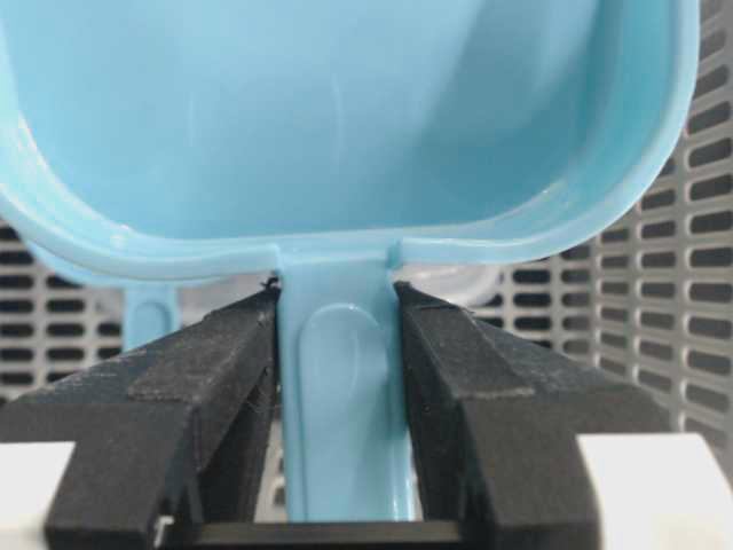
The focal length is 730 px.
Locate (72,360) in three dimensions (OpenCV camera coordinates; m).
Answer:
(-0.160, 0.051, 0.415)

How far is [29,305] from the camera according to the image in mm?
415

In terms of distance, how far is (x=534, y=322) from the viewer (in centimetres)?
44.9

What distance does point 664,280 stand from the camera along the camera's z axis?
1.201 feet

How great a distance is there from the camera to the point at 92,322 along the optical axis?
41.4 cm

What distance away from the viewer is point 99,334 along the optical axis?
1.358 ft

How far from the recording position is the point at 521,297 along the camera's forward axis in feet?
1.48

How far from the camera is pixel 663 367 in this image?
1.195 ft

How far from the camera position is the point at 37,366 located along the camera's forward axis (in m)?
0.41

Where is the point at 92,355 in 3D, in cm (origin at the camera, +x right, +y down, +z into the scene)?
(-14.8, 4.8, 41.3)

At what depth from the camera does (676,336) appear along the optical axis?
0.35 m

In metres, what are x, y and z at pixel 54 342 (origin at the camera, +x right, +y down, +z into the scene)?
(-0.170, 0.041, 0.414)
